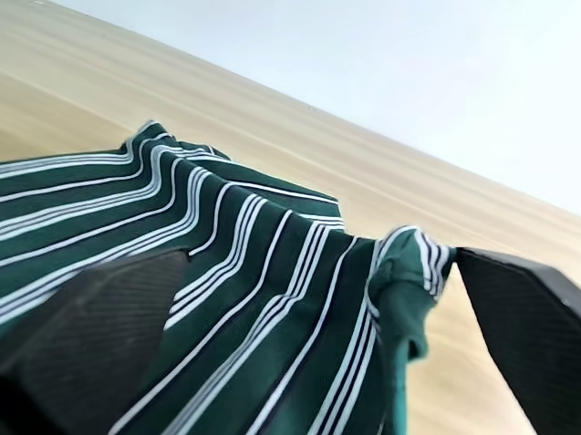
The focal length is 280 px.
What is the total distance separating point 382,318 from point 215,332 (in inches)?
2.43

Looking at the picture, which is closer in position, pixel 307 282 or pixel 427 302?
pixel 427 302

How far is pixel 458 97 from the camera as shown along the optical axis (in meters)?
0.490

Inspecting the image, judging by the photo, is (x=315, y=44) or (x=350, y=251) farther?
(x=315, y=44)

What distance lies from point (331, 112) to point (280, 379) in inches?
21.21

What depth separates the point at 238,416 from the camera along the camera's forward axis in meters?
0.098

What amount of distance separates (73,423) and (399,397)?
9.5 cm

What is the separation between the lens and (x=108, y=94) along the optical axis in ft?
1.131

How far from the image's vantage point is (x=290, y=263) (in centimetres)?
16.4

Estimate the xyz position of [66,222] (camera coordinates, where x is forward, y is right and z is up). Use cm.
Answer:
(15.9, -12.6, -0.3)

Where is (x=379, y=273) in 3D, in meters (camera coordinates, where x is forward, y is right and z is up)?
(0.095, 0.031, -0.019)

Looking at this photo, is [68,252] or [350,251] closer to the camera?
[68,252]

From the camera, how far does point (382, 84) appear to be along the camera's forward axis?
20.32 inches

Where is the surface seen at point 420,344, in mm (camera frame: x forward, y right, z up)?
(80, 39, -38)

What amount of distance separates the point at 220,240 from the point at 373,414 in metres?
0.121

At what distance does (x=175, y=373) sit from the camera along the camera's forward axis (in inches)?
4.07

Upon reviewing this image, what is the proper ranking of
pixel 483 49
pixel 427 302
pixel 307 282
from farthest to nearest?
pixel 483 49
pixel 307 282
pixel 427 302

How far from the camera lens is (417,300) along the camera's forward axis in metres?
0.086

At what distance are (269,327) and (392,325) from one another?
0.048 meters

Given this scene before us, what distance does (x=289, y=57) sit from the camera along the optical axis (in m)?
0.540

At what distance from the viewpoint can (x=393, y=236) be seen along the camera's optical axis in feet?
0.310

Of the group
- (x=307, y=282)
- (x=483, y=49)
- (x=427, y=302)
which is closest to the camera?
(x=427, y=302)
